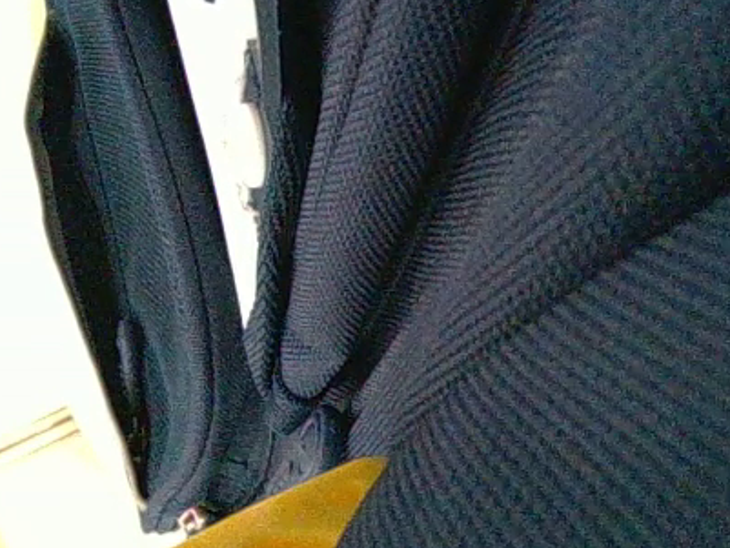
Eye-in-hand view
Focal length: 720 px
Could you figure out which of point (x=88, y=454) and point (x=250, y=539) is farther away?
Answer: Point (x=88, y=454).
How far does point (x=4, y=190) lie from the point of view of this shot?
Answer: Roughly 606 mm.
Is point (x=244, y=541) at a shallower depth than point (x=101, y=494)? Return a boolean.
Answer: True
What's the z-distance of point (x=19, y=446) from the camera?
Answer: It's about 913 mm away.
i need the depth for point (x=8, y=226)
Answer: 642 mm.
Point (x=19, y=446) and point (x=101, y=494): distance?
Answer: Best guess: 117 mm.
